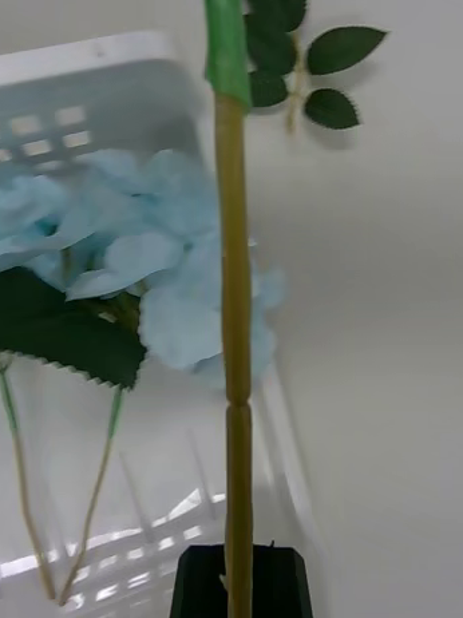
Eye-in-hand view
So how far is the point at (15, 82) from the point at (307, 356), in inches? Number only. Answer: 10.9
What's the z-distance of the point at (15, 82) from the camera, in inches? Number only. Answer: 9.5
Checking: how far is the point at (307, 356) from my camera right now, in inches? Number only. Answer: 16.5
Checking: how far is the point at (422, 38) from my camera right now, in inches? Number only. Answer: 16.3
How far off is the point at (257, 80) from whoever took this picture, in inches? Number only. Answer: 15.2
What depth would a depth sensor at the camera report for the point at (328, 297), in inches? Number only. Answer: 16.4
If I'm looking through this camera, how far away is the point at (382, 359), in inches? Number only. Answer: 17.0
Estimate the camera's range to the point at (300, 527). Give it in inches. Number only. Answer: 15.3
